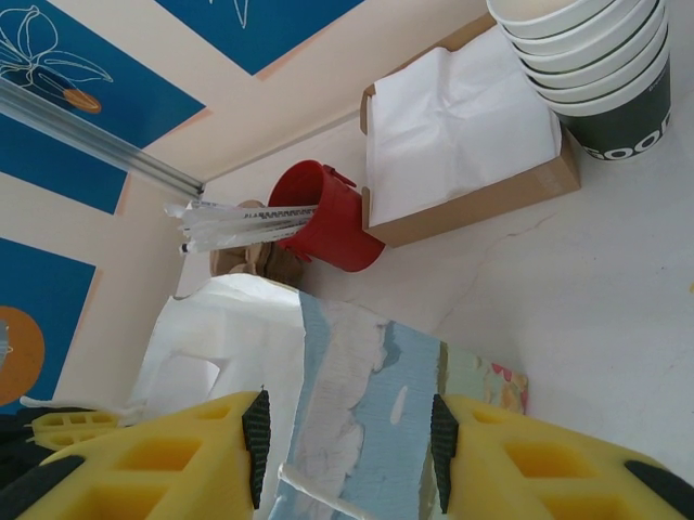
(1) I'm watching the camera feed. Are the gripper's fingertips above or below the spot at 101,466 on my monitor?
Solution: above
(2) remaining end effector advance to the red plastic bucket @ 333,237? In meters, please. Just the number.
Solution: 0.354
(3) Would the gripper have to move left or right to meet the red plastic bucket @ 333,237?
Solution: left
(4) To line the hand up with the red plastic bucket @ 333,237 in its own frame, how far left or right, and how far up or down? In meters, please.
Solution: 0.017 to the left / 0.114 down
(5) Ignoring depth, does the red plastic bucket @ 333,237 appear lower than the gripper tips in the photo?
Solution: no
